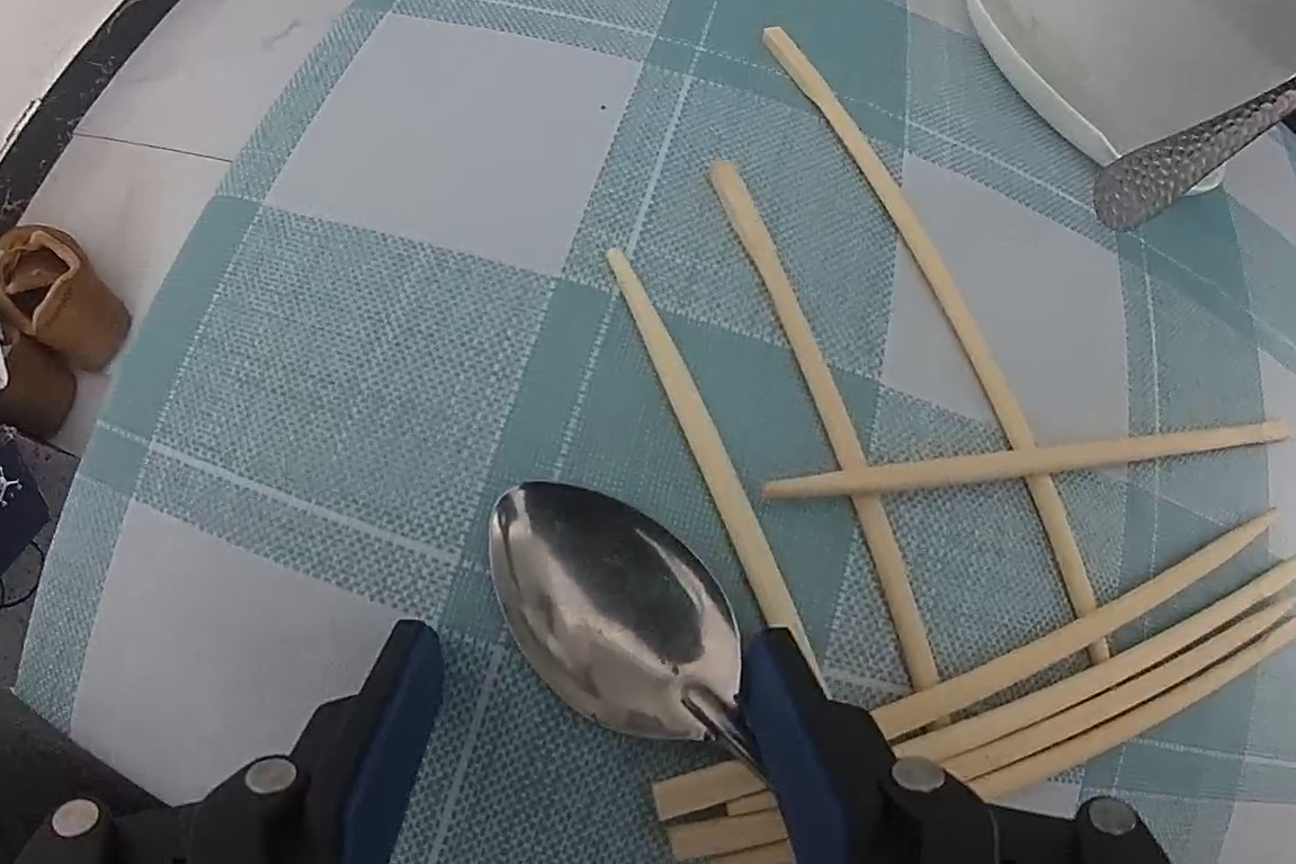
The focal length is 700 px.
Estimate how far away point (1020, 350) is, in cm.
14.1
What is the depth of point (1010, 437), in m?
0.134
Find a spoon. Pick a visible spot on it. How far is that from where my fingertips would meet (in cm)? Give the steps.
Where the fingertips would meet: at (586, 655), depth ≈ 13.1 cm
Spoon: at (617, 616), depth ≈ 11.0 cm
Ahead = object depth - fingertip depth = 11.0 - 13.1 = -2.1 cm
Right of the fingertips ≈ 0.5 cm
Down from the fingertips ≈ -1.2 cm
Straight-line distance = sqrt(ahead^2 + right^2 + down^2) = sqrt((-2.1)^2 + 0.5^2 + (-1.2)^2) = 2.5 cm
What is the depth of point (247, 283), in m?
0.138
